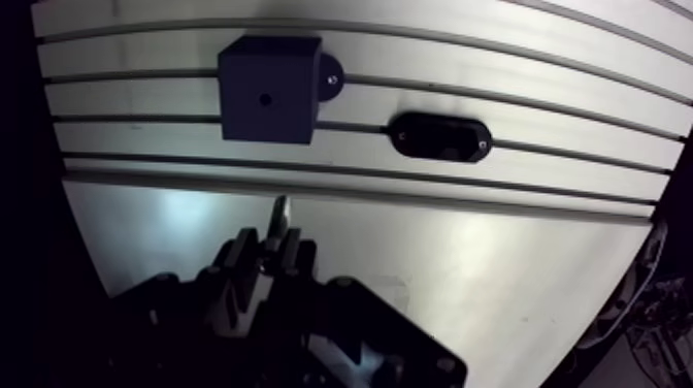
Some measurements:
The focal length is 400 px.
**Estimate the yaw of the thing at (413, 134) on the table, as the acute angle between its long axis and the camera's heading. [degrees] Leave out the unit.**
90

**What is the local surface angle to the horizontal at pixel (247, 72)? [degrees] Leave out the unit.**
2

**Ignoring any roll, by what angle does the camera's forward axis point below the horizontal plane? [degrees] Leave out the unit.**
58

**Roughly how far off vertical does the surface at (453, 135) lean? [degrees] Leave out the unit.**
28

